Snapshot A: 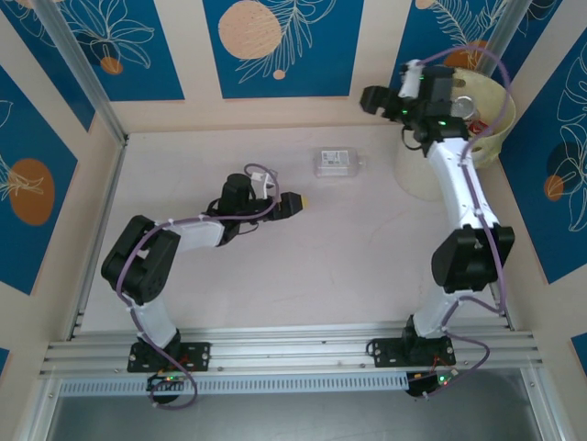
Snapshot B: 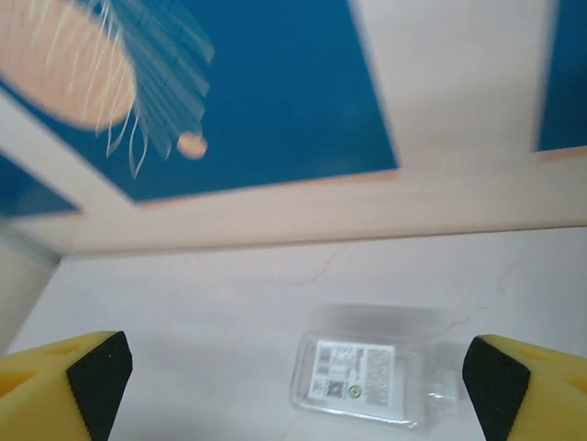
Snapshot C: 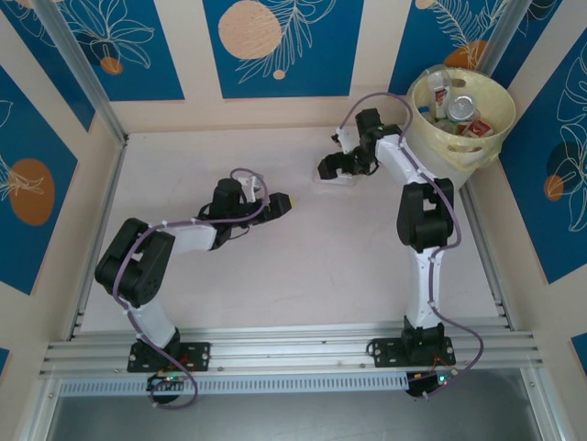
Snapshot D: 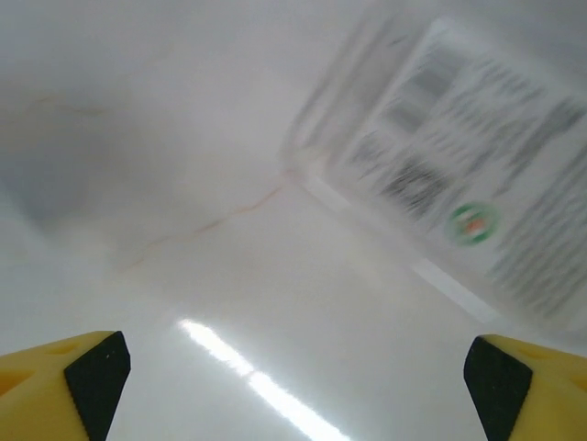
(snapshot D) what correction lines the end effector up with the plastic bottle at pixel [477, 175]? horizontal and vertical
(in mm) Move 79 mm right and 20 mm up to align with the plastic bottle at pixel [477, 175].
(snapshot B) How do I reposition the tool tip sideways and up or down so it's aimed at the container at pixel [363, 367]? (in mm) Roughly 69 mm right and 224 mm down.
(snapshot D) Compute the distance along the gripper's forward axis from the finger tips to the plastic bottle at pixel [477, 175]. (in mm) 80 mm along the approach axis.
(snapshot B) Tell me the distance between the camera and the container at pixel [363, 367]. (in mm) Roughly 365 mm.
